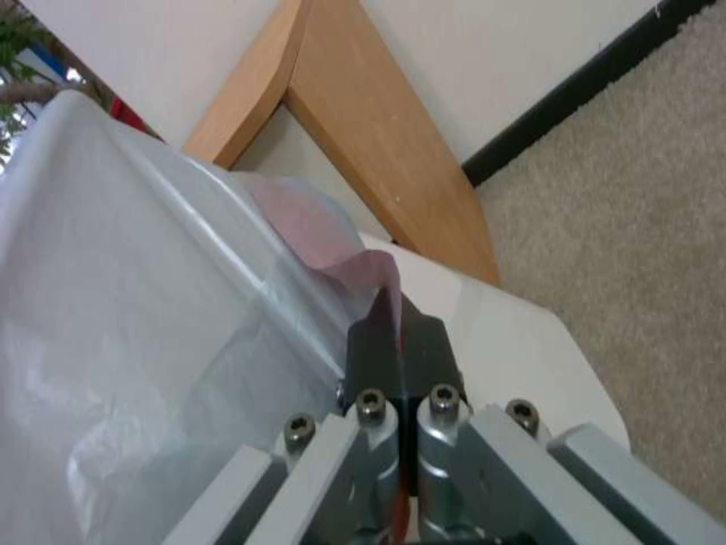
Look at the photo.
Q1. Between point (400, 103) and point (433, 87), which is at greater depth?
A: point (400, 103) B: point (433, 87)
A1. B

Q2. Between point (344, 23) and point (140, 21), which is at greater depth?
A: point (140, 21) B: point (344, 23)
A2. A

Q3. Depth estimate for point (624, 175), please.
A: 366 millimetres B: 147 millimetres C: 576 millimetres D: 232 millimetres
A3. C

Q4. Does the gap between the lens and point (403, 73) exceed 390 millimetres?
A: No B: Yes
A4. B

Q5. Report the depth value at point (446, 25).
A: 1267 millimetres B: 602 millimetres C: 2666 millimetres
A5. B

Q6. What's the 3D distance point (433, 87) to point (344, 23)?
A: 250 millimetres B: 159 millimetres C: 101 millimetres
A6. A

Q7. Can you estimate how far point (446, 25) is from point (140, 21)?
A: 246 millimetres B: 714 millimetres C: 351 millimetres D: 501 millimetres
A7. D

